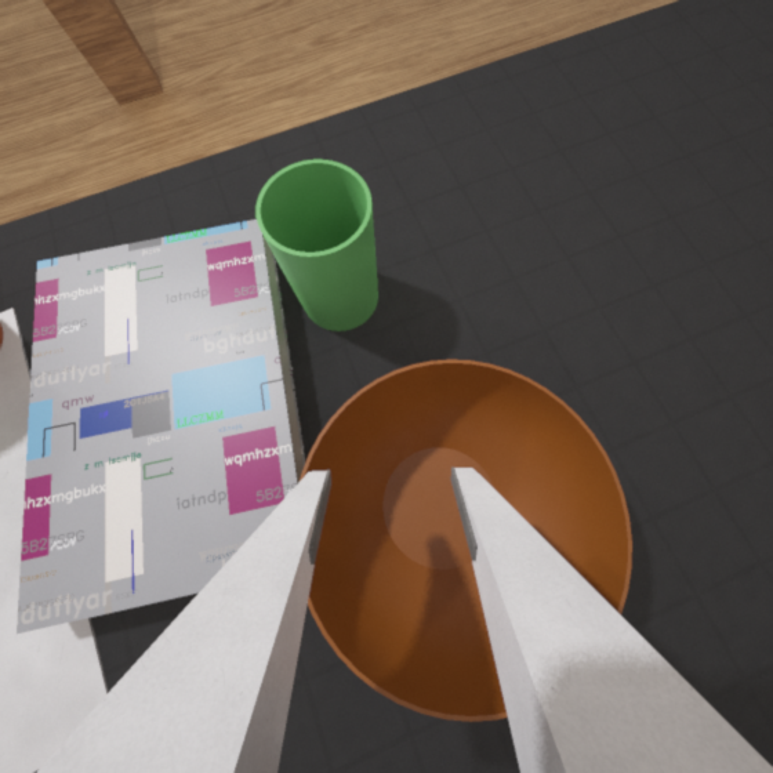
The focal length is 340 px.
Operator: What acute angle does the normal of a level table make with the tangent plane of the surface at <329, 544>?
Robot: 27°
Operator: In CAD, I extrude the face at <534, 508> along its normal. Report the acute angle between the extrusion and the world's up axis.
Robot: 47°
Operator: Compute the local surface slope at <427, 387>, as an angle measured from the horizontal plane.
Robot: 68°
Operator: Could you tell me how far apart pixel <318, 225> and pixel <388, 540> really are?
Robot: 0.20 m
